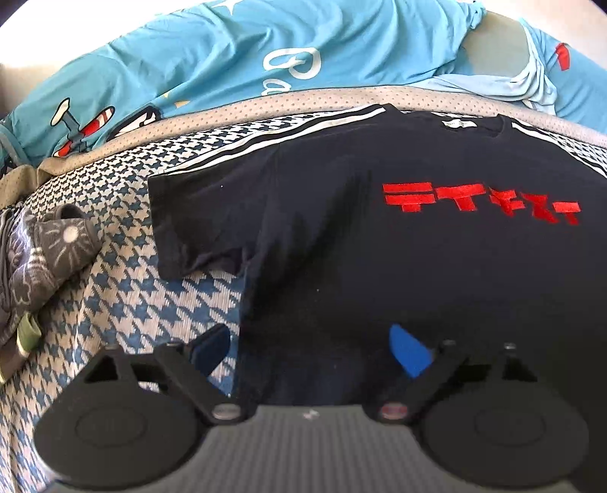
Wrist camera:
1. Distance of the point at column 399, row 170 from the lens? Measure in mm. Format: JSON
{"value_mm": 216}
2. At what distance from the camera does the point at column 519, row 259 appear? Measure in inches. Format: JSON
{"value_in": 6.3}
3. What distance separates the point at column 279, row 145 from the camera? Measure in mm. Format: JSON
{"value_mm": 250}
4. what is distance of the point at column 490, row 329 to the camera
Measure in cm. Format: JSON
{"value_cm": 13.6}
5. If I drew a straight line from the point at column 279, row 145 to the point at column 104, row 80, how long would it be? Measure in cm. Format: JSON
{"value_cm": 32.5}
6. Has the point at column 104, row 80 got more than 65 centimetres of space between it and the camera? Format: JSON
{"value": false}
